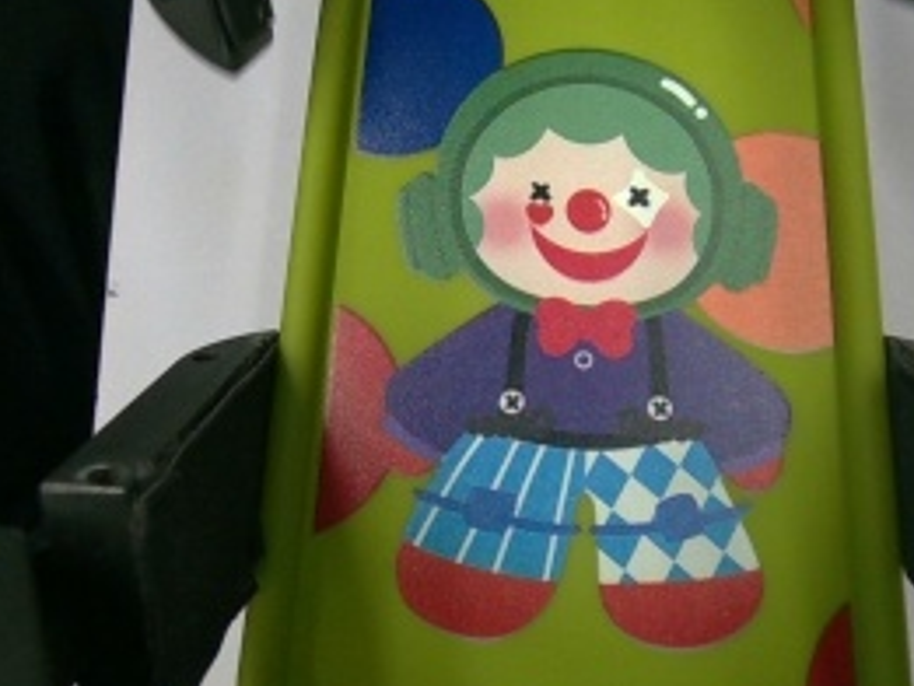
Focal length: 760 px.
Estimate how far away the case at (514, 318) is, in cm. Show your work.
Actual size ≈ 7.0 cm
Edges: (285, 318), (877, 318)
Size in the image = 877 − 285 = 592 px
Depth = focal length × actual size ÷ size in the image = 760 × 7.0 ÷ 592 = 9.0 cm
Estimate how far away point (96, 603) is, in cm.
6.2
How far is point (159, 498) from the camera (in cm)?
6.3
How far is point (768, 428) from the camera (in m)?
0.090
